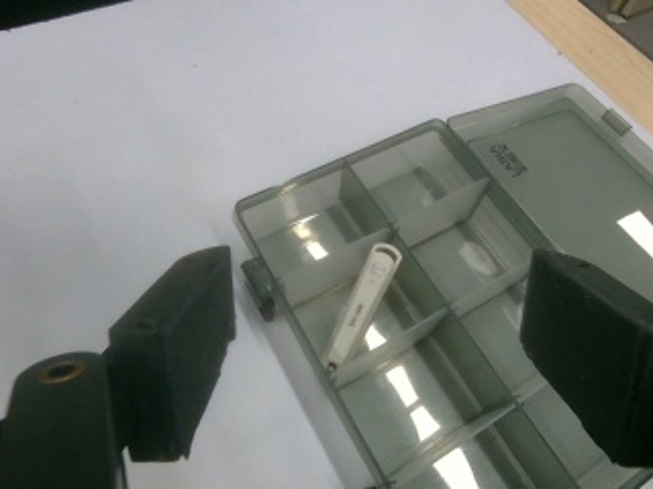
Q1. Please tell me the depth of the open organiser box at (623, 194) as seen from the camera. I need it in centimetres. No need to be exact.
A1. About 28 centimetres from the camera.

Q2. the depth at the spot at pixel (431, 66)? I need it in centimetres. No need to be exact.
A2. The camera is 34 centimetres from the spot at pixel (431, 66).

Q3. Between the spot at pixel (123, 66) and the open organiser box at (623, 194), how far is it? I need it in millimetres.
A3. I'd say 354 millimetres.

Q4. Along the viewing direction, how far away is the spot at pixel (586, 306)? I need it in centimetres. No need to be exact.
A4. The camera is 8 centimetres from the spot at pixel (586, 306).

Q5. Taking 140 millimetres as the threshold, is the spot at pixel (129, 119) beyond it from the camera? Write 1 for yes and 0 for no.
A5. 1

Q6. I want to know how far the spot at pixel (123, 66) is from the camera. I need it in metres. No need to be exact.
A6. Somewhere near 0.32 metres.

